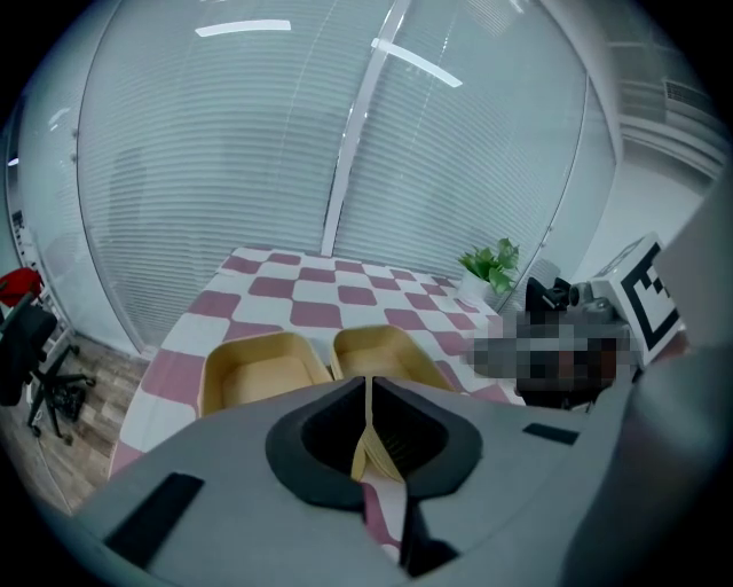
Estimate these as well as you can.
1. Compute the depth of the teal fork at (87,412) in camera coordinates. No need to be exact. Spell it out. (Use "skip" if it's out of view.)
skip
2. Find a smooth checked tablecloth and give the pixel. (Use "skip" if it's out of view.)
(308,287)
